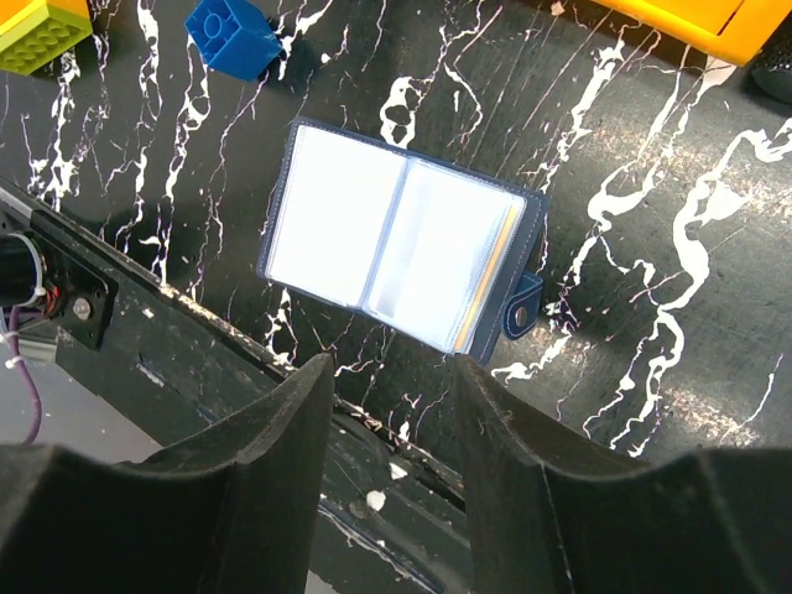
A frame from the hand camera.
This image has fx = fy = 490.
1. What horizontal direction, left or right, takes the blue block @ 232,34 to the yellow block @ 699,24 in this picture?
right
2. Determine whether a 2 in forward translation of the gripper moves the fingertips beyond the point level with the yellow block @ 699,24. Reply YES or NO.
NO
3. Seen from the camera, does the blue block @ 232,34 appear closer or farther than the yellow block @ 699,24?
farther
